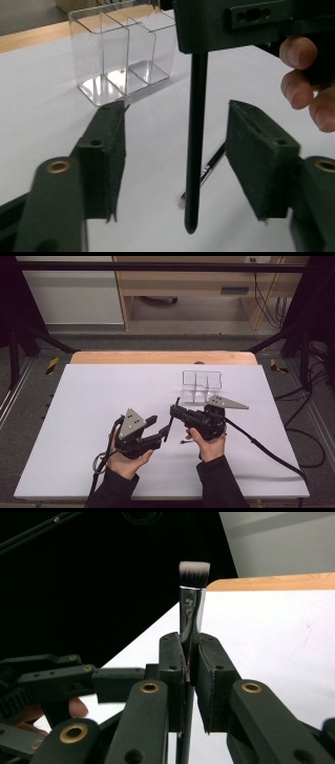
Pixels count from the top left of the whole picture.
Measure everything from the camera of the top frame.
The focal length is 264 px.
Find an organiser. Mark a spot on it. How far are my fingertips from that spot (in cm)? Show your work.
Where the fingertips would meet: pixel (172, 124), depth: about 11.4 cm
Organiser: pixel (124, 52), depth: about 30.4 cm
Ahead = object depth - fingertip depth = 30.4 - 11.4 = 19.0 cm
Right of the fingertips: about -4.0 cm
Down from the fingertips: about -7.0 cm
Straight-line distance = sqrt(ahead^2 + right^2 + down^2) = sqrt(19.0^2 + (-4.0)^2 + (-7.0)^2) = 20.6 cm
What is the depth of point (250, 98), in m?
0.372
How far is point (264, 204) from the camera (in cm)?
7.7
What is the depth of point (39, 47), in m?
0.421
